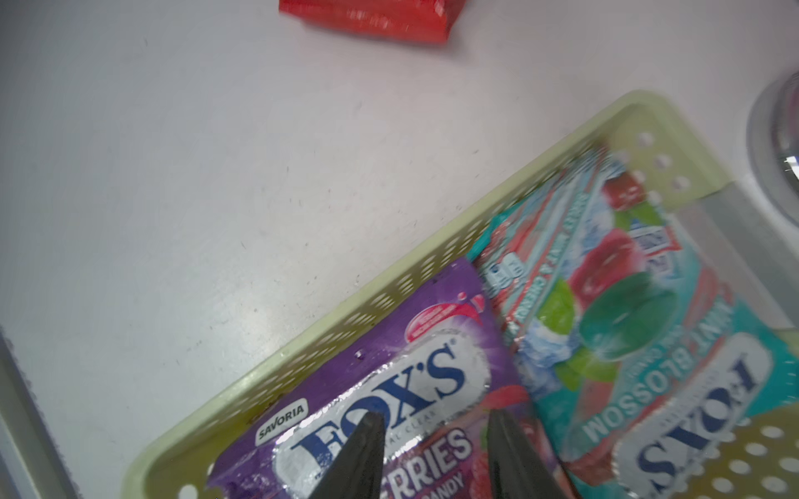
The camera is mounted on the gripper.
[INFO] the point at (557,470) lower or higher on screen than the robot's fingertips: lower
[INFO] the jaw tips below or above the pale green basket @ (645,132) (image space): below
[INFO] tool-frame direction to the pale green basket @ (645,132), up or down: up
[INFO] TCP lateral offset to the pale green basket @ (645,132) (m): 0.110 to the right
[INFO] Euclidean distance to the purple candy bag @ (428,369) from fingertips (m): 0.029
